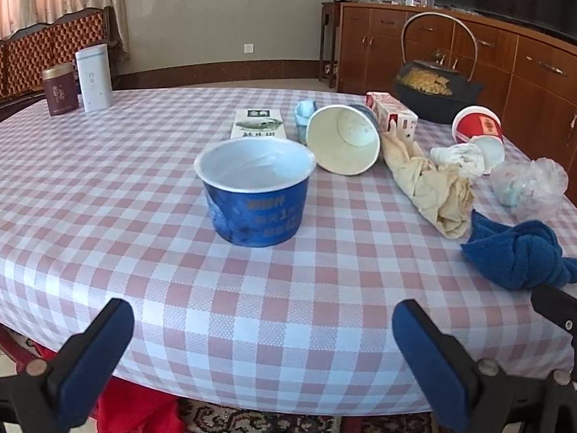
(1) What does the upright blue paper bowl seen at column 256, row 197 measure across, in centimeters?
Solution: 6.5 centimeters
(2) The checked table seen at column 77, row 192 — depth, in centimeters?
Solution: 27.3 centimeters
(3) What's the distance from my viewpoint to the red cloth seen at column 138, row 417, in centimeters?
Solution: 35.5 centimeters
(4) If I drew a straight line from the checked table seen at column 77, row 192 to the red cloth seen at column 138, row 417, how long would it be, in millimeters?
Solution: 330 millimeters
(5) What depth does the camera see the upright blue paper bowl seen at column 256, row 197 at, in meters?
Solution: 0.181 meters
